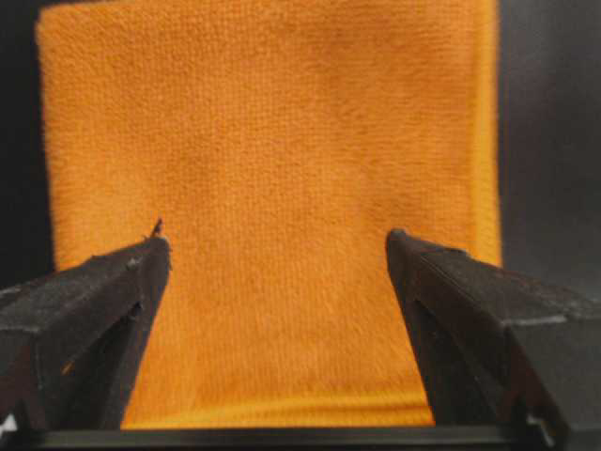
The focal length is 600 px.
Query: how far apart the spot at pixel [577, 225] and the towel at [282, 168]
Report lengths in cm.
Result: About 9.8 cm apart.
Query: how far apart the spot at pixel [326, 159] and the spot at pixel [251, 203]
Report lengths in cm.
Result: About 2.7 cm apart.
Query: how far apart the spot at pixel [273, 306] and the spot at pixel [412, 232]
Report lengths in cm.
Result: About 5.0 cm apart.
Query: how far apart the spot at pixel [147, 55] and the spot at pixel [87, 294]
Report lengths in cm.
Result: About 10.1 cm apart.
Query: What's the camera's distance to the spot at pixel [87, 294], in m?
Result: I'd estimate 0.103 m.
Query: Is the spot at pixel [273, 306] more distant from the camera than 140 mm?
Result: yes
